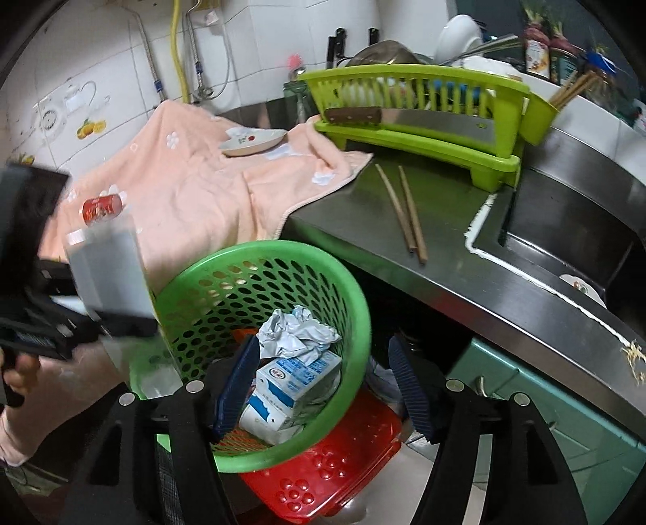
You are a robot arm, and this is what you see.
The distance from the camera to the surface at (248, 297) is 36.5cm.
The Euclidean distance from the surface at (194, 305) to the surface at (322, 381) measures 20.4cm.
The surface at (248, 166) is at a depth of 46.0cm.
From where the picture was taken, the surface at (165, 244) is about 29.3cm away.
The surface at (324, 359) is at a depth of 32.1cm.
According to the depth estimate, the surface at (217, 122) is 57.7cm from the camera.
